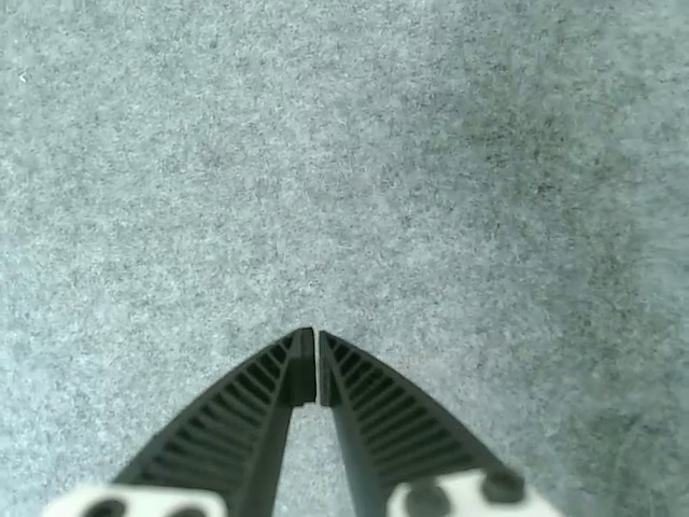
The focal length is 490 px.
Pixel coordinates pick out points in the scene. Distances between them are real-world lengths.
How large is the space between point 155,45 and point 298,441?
0.681 ft

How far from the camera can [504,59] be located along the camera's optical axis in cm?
22.7

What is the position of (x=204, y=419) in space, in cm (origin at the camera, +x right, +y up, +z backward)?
(-2.5, -3.2, -9.5)

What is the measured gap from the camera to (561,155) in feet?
0.761

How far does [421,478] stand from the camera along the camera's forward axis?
7.9 cm

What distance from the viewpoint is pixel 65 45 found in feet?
0.780

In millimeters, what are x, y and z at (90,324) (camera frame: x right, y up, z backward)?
(-124, -36, -251)

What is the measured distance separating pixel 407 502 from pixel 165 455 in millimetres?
42

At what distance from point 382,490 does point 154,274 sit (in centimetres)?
19.6

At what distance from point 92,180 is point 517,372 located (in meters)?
0.234

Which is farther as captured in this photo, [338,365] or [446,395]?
[446,395]

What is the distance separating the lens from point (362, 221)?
0.241 m

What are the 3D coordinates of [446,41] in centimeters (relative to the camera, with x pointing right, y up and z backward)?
(5.1, 9.7, -22.6)

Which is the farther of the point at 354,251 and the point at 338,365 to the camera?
the point at 354,251

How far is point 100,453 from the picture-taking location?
0.261m

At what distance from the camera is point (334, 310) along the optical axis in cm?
24.7

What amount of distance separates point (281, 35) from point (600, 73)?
0.149 metres

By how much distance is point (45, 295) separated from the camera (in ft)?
0.824

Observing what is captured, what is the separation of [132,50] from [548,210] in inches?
8.40

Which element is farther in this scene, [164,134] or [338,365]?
[164,134]

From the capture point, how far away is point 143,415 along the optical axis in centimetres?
25.7
